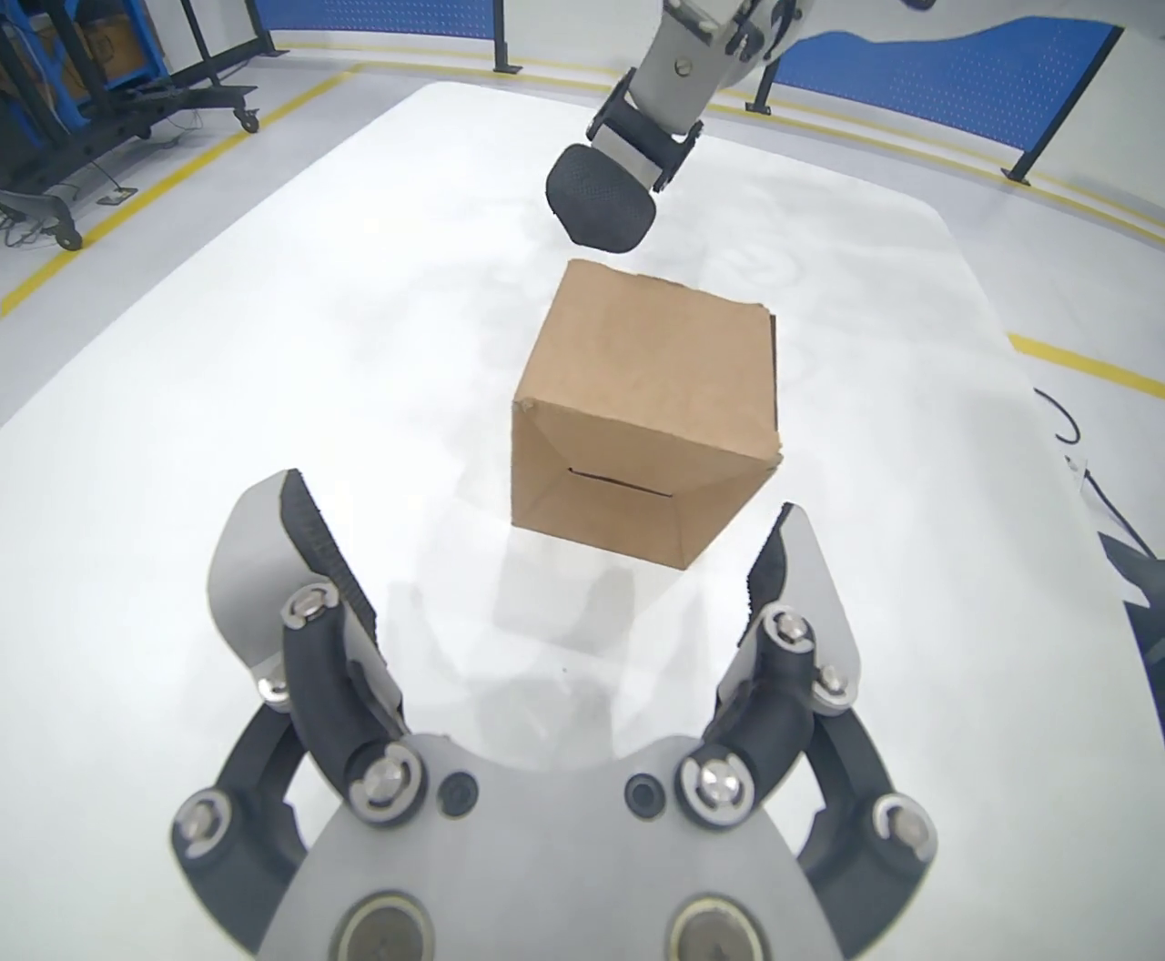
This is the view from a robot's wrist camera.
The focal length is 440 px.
<question>Would you mind estimating how wide the carton at (643,415) is?</question>
<answer>Around 80 millimetres, I'd say.</answer>
